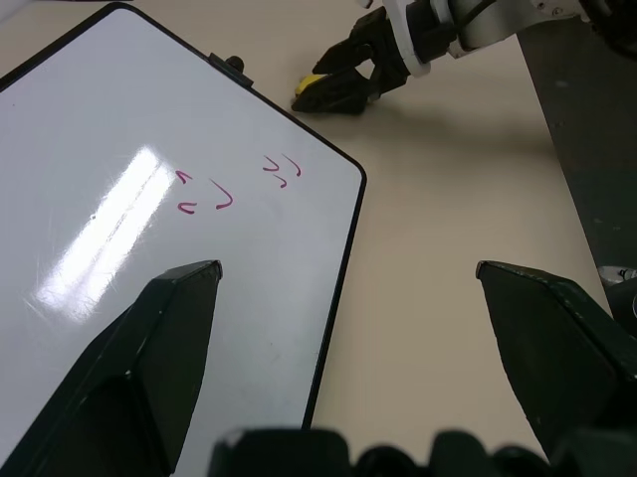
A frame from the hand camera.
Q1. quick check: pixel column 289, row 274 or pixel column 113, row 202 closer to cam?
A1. pixel column 113, row 202

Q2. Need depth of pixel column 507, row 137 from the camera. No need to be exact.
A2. around 33 cm

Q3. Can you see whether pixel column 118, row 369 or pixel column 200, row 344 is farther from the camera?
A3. pixel column 200, row 344

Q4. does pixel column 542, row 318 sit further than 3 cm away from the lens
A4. yes

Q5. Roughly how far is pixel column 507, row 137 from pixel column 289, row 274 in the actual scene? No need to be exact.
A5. around 24 cm

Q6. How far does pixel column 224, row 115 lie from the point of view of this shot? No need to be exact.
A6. around 24 cm

